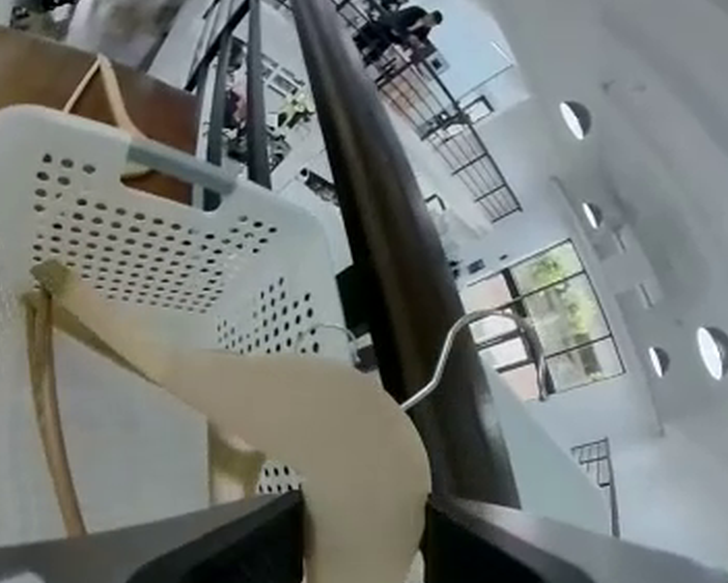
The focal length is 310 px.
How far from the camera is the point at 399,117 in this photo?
5.06 meters

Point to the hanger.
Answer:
(316, 418)

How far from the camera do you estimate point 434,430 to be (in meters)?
0.21

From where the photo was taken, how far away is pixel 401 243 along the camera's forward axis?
26.9 centimetres

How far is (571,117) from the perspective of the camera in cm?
325.6

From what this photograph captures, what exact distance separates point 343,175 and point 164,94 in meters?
0.48

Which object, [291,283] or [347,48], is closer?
[291,283]

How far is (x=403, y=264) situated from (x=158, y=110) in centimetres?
54.9

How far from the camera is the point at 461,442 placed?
0.20 metres

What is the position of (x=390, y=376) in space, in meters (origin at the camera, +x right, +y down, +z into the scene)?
(0.022, 0.068, 0.243)

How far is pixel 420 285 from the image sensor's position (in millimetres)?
254

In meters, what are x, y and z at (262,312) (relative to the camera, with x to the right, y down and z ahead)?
(-0.110, 0.021, 0.330)

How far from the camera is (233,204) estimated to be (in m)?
0.26

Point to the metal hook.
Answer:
[455, 339]

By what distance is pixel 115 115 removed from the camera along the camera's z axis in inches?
15.49

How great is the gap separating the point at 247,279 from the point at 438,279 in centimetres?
20.8

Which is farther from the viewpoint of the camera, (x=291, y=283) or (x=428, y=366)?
(x=291, y=283)

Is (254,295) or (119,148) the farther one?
(254,295)

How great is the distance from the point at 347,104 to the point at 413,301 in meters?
0.25
